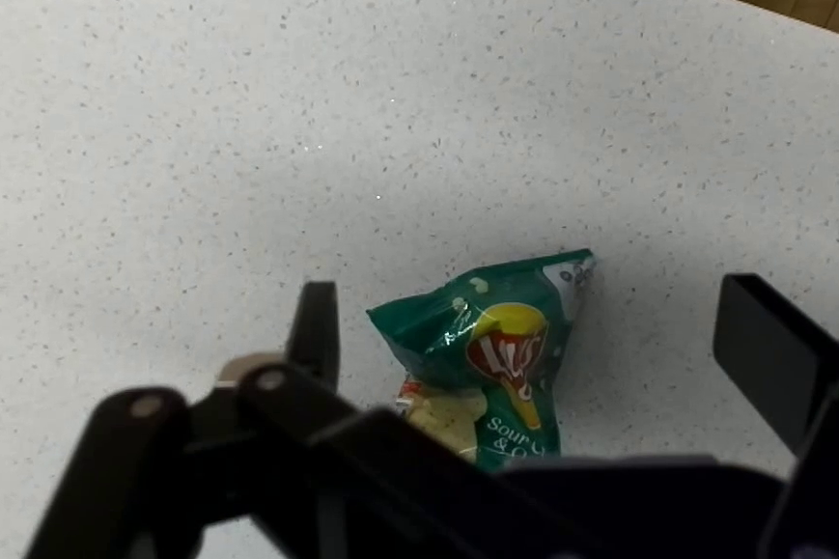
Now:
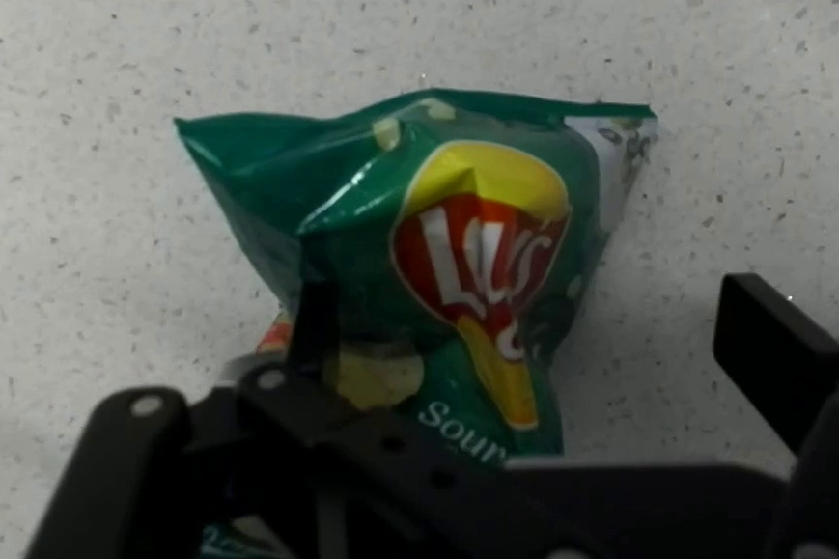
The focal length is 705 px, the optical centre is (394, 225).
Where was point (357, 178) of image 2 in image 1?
[448, 328]
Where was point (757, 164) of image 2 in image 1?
[650, 270]
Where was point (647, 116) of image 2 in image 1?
[587, 256]
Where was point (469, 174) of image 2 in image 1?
[497, 323]
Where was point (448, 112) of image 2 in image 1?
[485, 287]
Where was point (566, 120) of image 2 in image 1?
[543, 269]
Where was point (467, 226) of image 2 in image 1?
[500, 342]
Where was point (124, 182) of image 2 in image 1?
hidden
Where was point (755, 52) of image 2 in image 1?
[641, 215]
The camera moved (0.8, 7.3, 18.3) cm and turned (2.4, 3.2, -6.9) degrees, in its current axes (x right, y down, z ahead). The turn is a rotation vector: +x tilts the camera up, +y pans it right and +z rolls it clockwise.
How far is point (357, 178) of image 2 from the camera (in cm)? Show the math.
Same point in image 1: (448, 328)
Lens distortion: small
Corrected for the turn = (448, 328) rotated by (-2.4, -3.2, 6.9) degrees = (394, 361)
Parallax in y = 361 - 178 = 183 px
Pixels from centre = 361 - 225 = 136 px
Depth = (focal length · move down - pixels from centre · move ahead) / parallax = (705 · 7.3 - 136 · 18.3) / 183 = (5146.5 - 2488.8) / 183 = 2657.7 / 183 = 14.5 cm
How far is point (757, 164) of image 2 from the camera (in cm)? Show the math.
Same point in image 1: (650, 270)
Lens distortion: small
Corrected for the turn = (650, 270) rotated by (-2.4, -3.2, 6.9) degrees = (599, 326)
Parallax in y = 326 - 164 = 162 px
Pixels from centre = 326 - 225 = 101 px
Depth = (focal length · move down - pixels from centre · move ahead) / parallax = (705 · 7.3 - 101 · 18.3) / 162 = (5146.5 - 1848.3) / 162 = 3298.2 / 162 = 20.4 cm
